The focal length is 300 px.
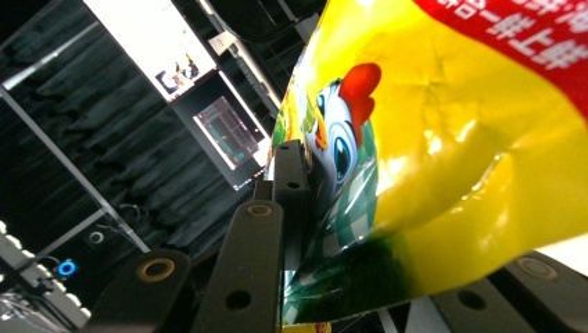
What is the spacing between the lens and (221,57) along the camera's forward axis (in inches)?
76.89

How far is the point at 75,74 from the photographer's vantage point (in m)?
2.383

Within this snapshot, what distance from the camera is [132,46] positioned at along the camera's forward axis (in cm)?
189.5

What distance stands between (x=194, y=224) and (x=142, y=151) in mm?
732

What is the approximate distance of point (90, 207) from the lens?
2410 mm

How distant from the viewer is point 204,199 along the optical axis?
253.0 cm

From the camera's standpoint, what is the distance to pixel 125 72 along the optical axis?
2.398m

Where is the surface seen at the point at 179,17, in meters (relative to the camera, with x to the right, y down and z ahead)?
(-0.722, -0.945, 1.891)

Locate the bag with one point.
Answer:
(444, 139)

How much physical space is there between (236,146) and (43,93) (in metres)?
1.705

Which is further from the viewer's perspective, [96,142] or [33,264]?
[96,142]

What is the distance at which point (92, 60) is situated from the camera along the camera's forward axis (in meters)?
2.382

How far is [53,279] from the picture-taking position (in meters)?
1.744

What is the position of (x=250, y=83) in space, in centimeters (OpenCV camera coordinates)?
(-29.5, -56.0, 203.2)

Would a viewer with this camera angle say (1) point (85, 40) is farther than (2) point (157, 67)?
Yes

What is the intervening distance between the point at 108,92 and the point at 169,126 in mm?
548

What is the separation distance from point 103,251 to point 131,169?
0.683 m

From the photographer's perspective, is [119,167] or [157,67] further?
[119,167]
